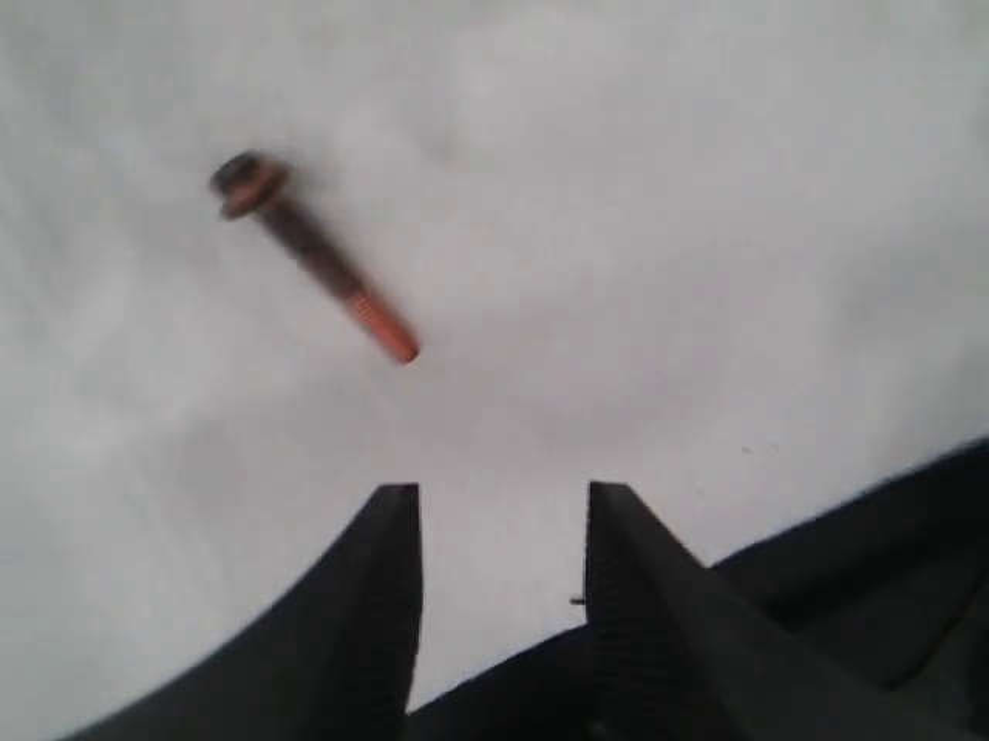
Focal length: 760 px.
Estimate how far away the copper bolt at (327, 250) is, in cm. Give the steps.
Actual span ≈ 6.4 cm
Opposite edges: (224, 163), (404, 316)
Apparent span = √((404 - 224)² + (316 - 163)²) = 236 px
Depth = focal length × actual span / apparent span = 760 × 6.4 / 236 = 20.6 cm
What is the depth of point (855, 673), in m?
0.36
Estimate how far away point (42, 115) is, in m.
0.17
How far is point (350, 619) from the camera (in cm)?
7.8
